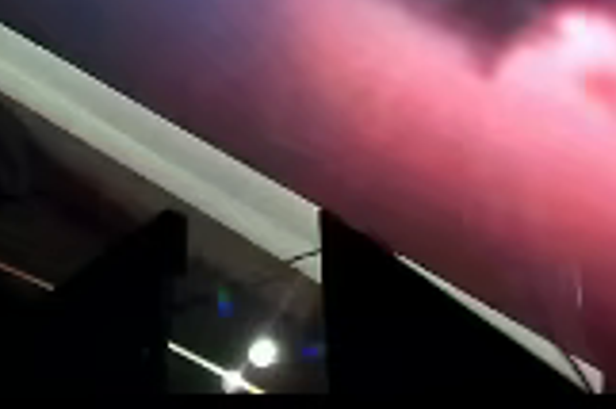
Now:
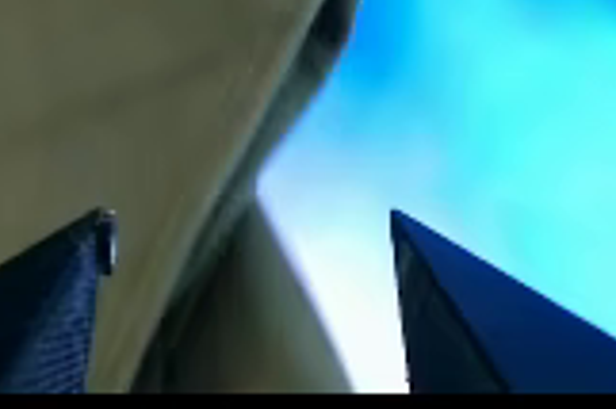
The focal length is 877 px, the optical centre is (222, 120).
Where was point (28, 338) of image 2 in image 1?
on the gripper
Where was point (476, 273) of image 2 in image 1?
on the gripper
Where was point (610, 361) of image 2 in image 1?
on the gripper
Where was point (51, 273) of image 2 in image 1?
on the gripper
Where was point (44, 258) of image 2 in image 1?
on the gripper
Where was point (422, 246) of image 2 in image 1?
on the gripper
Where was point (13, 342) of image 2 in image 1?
on the gripper
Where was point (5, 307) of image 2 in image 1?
on the gripper
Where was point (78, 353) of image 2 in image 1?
on the gripper
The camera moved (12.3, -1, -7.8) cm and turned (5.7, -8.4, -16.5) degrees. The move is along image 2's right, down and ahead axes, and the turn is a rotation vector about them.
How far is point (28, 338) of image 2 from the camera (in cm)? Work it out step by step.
Match in image 1: it moves with the camera, so can't triangulate
Depth: about 12.2 cm
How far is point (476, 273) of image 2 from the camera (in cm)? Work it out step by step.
Match in image 1: it moves with the camera, so can't triangulate
Depth: about 13.7 cm
